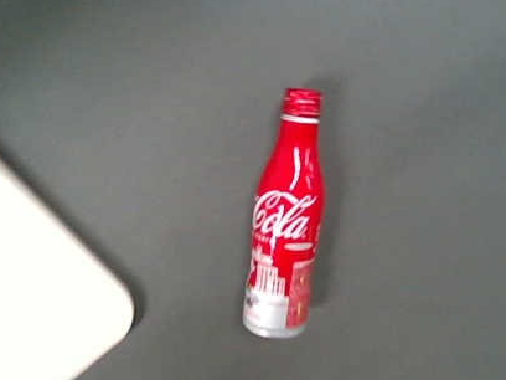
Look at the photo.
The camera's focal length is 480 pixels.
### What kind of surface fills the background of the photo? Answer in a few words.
A plain dark grey surface

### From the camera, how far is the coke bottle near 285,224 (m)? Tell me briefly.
It's about 0.356 meters away.

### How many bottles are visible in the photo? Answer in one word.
One

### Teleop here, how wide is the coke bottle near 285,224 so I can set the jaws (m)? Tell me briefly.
Around 0.053 meters, I'd say.

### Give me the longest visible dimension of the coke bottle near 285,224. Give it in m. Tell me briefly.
I'd put the coke bottle near 285,224 at 0.192 meters.

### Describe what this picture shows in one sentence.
A red Coca-Cola bottle with white lettering lies on a plain grey surface, with part of a white, round-cornered object at the lower left.

